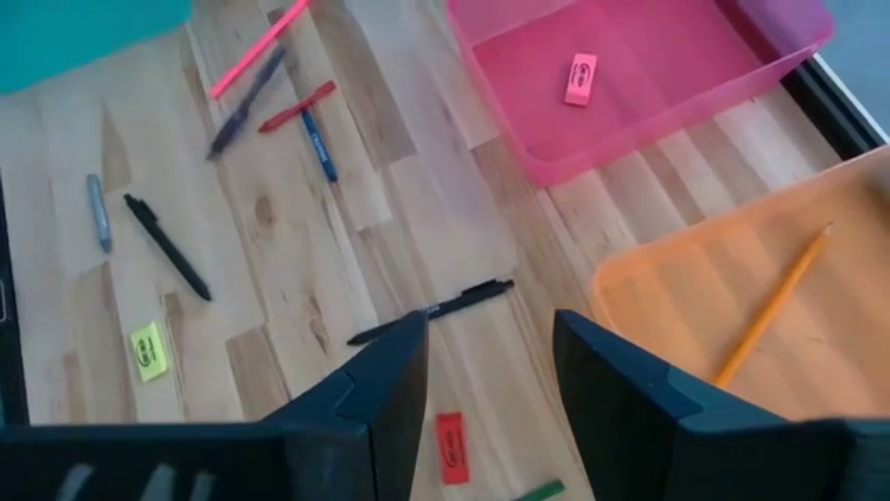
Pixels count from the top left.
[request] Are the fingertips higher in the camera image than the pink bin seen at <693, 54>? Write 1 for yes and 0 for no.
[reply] 0.
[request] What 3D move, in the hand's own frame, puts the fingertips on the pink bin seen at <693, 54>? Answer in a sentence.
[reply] In the end effector's own frame, reaching the pink bin seen at <693, 54> takes a move of 21 cm right, 8 cm up and 36 cm forward.
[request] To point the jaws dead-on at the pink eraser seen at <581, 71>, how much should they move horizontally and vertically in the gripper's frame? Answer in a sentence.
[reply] To center the pink eraser seen at <581, 71> on the tool axis, the gripper moves 11 cm right and 7 cm up.
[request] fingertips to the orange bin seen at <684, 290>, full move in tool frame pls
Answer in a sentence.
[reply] In the end effector's own frame, reaching the orange bin seen at <684, 290> takes a move of 17 cm right, 10 cm down and 23 cm forward.
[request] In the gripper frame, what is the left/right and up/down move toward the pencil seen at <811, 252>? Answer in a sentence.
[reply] The in-plane displacement from the gripper axis to the pencil seen at <811, 252> amounts to 27 cm right and 7 cm down.
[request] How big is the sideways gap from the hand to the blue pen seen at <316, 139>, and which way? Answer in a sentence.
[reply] The left-right offset of the blue pen seen at <316, 139> with respect to the end effector is 14 cm left.
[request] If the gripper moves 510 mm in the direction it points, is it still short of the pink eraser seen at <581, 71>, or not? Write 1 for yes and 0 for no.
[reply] 0
